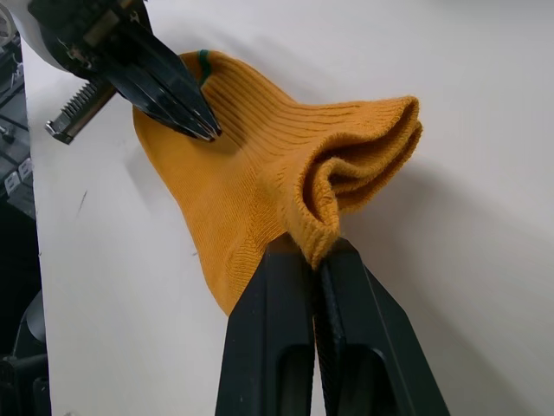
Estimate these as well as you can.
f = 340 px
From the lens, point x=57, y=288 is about 20.1cm away.
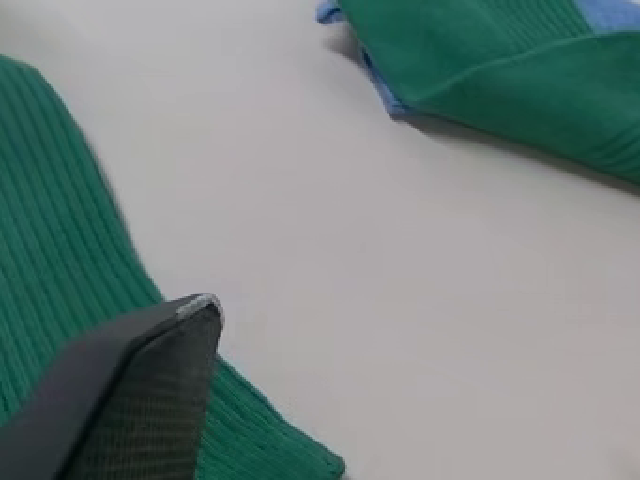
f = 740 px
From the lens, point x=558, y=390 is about 16.8cm away.
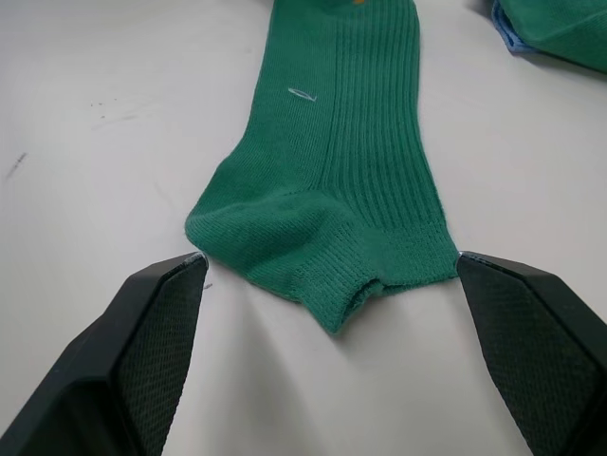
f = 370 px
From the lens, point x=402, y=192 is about 14.4cm away.
